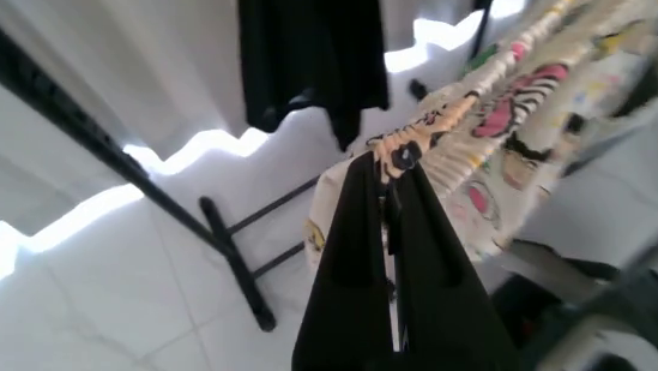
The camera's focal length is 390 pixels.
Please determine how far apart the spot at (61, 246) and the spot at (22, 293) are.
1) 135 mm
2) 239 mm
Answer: 1
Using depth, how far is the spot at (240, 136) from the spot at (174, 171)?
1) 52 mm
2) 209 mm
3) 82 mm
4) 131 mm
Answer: 2
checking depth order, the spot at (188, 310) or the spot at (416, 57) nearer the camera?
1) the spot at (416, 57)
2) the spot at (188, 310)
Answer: 2
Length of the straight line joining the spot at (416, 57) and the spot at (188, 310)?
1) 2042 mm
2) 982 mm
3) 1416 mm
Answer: 2
